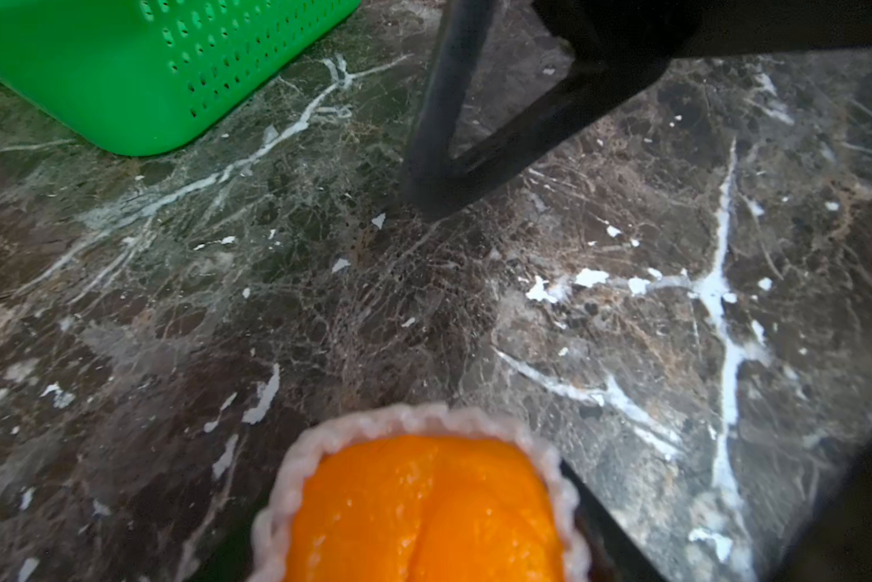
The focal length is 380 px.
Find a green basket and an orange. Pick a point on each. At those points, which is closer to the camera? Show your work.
Green basket: pixel (135, 31), depth ≈ 14.2 cm
Orange: pixel (426, 524), depth ≈ 6.3 cm
Compare the depths: 6.3 < 14.2
Answer: orange
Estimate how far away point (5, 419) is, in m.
0.137
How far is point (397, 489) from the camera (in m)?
0.066
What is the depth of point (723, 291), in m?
0.165
